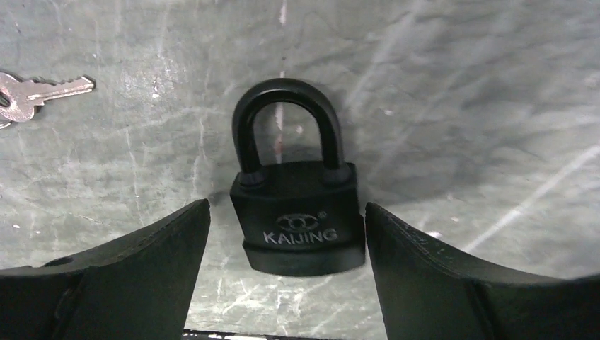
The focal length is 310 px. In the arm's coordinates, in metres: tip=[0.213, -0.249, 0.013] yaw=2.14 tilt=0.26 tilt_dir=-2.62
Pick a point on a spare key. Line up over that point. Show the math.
Spare key: pixel (38, 95)
Going straight down, the gripper lands at: (286, 207)
Error right in the image: about -0.098 m
Error up in the image: about 0.054 m
Image right, in the arm's axes = (cos(yaw), sin(yaw)) = (cos(2.14), sin(2.14)) = (-0.539, 0.842)
Image up, in the arm's axes = (-sin(yaw), cos(yaw)) = (-0.842, -0.539)
Move = error right * image right + error up * image up = -0.098 * (-0.539, 0.842) + 0.054 * (-0.842, -0.539) = (0.007, -0.112) m
Target = tip + move = (0.213, -0.249) + (0.007, -0.112) = (0.220, -0.361) m
Length of the move = sqrt(0.007^2 + (-0.112)^2) = 0.112 m
Lined up to begin with (within 0.02 m)? 0.112 >= 0.02, so no
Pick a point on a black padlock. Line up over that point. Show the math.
Black padlock: pixel (297, 205)
Going straight down, the gripper lands at: (286, 207)
Error right in the image: about 0.004 m
Error up in the image: about 0.020 m
Image right, in the arm's axes = (cos(yaw), sin(yaw)) = (cos(2.14), sin(2.14)) = (-0.539, 0.842)
Image up, in the arm's axes = (-sin(yaw), cos(yaw)) = (-0.842, -0.539)
Move = error right * image right + error up * image up = 0.004 * (-0.539, 0.842) + 0.020 * (-0.842, -0.539) = (-0.019, -0.007) m
Target = tip + move = (0.213, -0.249) + (-0.019, -0.007) = (0.194, -0.256) m
Length of the move = sqrt((-0.019)^2 + (-0.007)^2) = 0.02025 m
Lined up to begin with (within 0.02 m)? 0.02025 >= 0.02, so no
